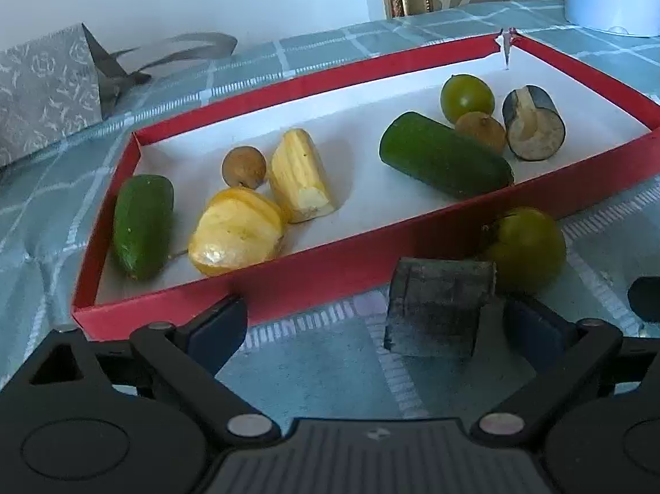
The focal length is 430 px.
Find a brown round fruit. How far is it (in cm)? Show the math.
Position in the image: (484, 129)
Opposite edges: (460, 116), (505, 141)
Span in pixels = sqrt((505 - 460)^2 + (141 - 116)^2) = 51 px
True span: about 2.9 cm
Distance = focal length * true span / span in pixels = 430 * 2.9 / 51 = 24.5 cm
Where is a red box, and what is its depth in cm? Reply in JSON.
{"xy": [296, 281], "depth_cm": 15.9}
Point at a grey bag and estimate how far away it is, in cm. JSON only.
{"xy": [12, 103], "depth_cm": 35.0}
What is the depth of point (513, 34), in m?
0.34
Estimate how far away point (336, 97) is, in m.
0.32
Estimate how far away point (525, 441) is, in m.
0.06
